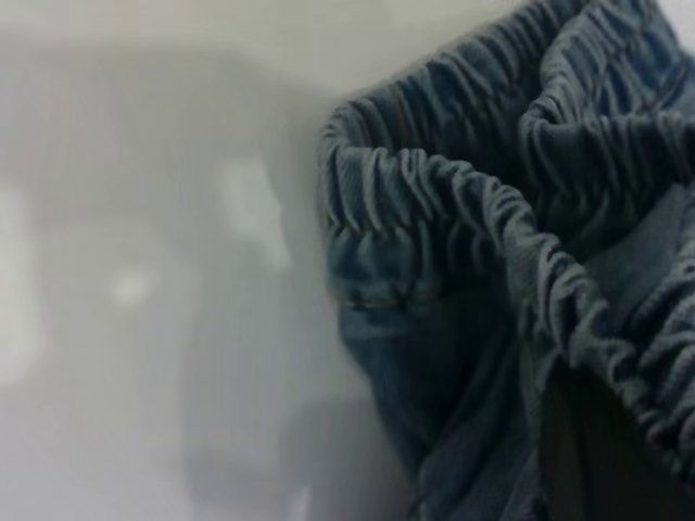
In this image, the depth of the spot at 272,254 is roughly 17cm.
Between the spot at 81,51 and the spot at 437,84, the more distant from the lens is the spot at 437,84.
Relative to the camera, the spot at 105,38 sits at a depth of 15cm.
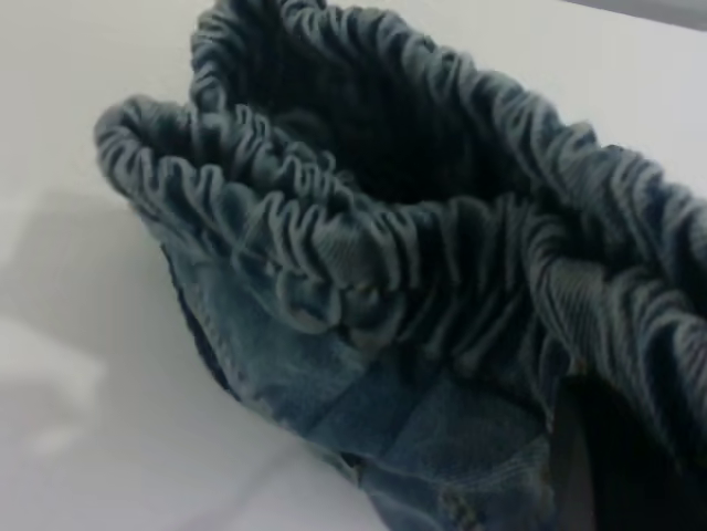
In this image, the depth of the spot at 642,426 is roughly 11cm.
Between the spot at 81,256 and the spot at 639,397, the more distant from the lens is the spot at 81,256.
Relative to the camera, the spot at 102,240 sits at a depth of 27cm.
